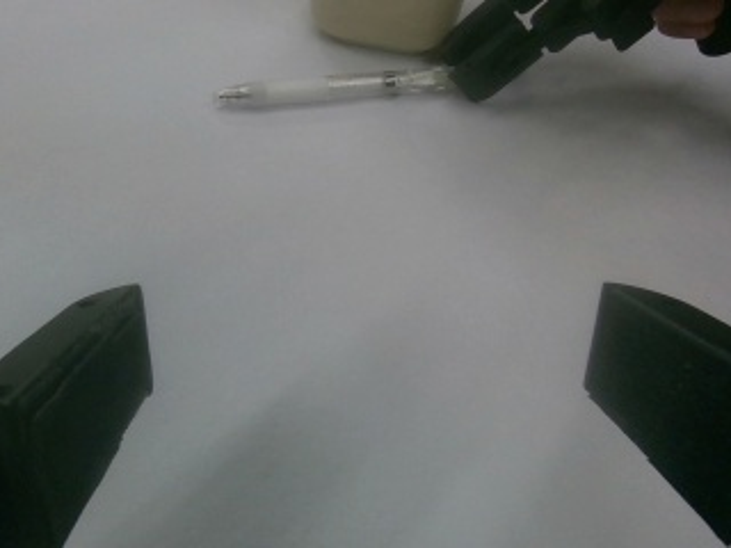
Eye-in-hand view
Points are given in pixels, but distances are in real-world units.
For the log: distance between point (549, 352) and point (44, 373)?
Roughly 15.5 centimeters
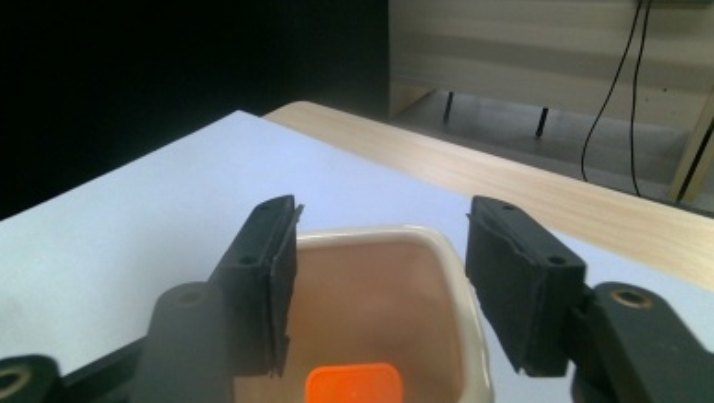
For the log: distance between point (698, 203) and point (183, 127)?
Roughly 146.7 centimeters
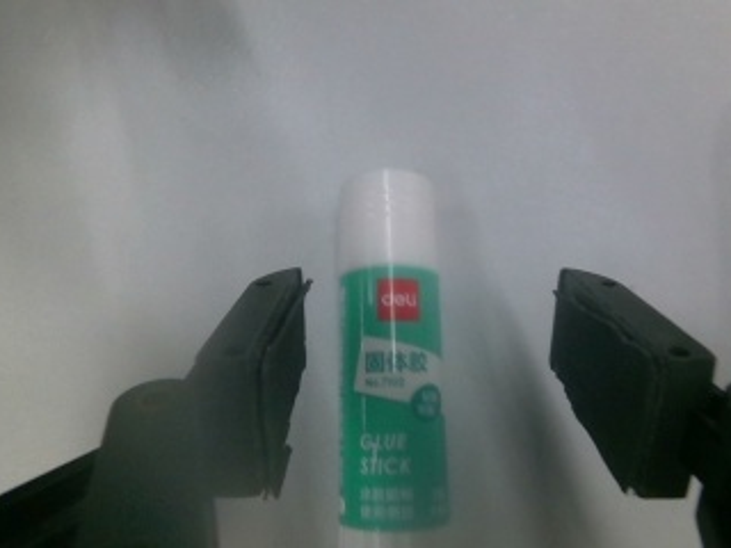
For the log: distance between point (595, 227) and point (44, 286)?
Roughly 16.6 centimeters
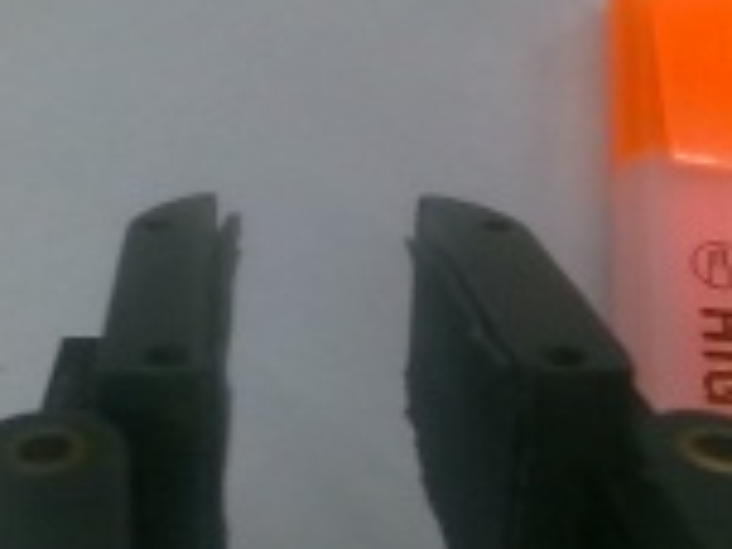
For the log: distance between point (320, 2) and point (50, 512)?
Roughly 13.2 centimeters
